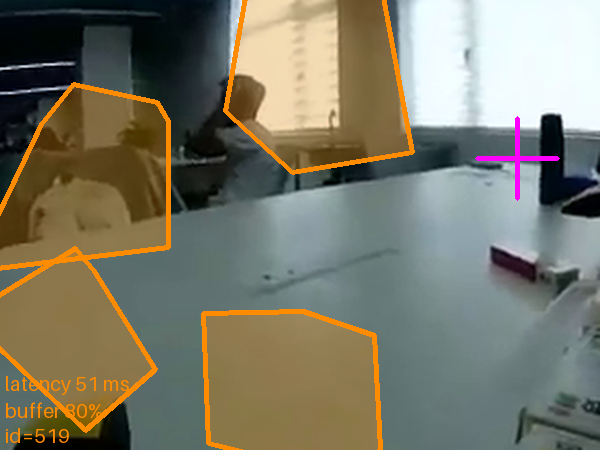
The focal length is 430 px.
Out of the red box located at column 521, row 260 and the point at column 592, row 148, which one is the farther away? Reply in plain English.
The more distant is the point at column 592, row 148.
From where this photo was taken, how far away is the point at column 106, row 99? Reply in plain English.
I'd estimate 539.1cm.
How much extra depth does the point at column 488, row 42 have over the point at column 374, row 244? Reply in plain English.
175.5cm.
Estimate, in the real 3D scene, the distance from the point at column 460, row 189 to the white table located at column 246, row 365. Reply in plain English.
approx 100.7cm
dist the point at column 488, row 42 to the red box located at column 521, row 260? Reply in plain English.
Estimated: 249.0cm.
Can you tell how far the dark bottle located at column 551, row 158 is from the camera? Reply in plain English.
Around 93.3cm.
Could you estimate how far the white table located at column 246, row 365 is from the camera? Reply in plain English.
It's about 36.0cm away.
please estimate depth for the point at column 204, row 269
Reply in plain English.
Around 63.7cm.
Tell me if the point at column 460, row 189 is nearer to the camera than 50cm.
no
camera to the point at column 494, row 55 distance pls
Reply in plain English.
I'd say 244.8cm.
